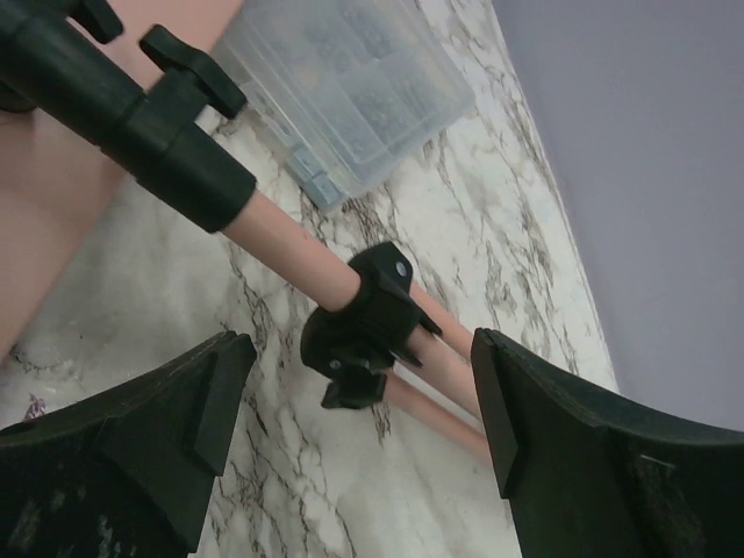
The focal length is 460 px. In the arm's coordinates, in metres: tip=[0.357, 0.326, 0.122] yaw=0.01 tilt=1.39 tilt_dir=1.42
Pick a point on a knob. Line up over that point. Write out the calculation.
Knob: pixel (164, 49)
Spot straight below the gripper: (225, 398)
Offset right in the image ≈ -0.077 m
Offset up in the image ≈ 0.075 m
Image right, in the arm's axes = (cos(yaw), sin(yaw)) = (cos(0.01), sin(0.01)) = (1.000, 0.010)
Image up, in the arm's axes = (-sin(yaw), cos(yaw)) = (-0.010, 1.000)
Move = offset right * image right + offset up * image up = -0.077 * (1.000, 0.010) + 0.075 * (-0.010, 1.000) = (-0.078, 0.074) m
New position = tip + move = (0.357, 0.326) + (-0.078, 0.074) = (0.279, 0.400) m
Distance to move = sqrt((-0.078)^2 + 0.074^2) = 0.108 m
Lined up before moving (within 0.02 m)? 0.108 >= 0.02, so no
